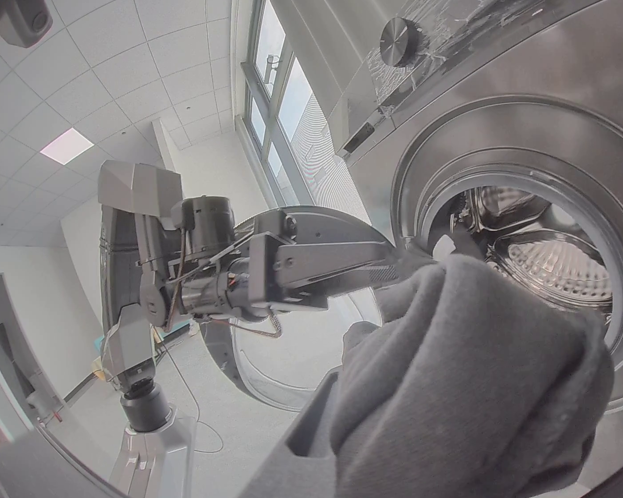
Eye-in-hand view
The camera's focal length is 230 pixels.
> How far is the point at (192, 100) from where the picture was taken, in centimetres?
266.0
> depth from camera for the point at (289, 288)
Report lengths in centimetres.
16.8
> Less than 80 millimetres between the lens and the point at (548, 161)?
no
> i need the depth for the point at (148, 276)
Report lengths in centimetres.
23.7
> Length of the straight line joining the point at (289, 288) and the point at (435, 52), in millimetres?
258
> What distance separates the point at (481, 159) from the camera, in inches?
7.6
